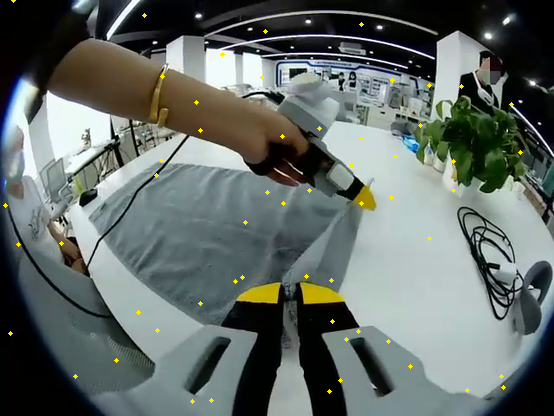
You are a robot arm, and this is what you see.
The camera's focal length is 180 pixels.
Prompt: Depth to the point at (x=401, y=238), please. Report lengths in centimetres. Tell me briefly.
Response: Its depth is about 26.6 centimetres.

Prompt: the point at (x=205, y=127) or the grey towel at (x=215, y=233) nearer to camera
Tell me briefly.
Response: The point at (x=205, y=127) is closer to the camera.

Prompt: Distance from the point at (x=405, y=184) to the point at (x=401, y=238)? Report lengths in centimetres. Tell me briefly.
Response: They're about 22.1 centimetres apart.

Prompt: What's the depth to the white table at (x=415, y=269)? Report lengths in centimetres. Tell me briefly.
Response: It's roughly 21.4 centimetres from the lens.

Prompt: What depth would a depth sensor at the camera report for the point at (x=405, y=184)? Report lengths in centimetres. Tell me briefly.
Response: Somewhere near 41.2 centimetres.

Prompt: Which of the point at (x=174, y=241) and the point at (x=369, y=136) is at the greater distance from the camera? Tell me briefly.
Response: Probably the point at (x=369, y=136).

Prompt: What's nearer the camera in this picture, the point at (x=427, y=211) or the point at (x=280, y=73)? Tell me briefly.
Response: Going with the point at (x=427, y=211).

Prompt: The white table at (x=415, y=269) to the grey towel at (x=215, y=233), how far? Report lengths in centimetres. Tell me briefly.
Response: Close to 32.3 centimetres.

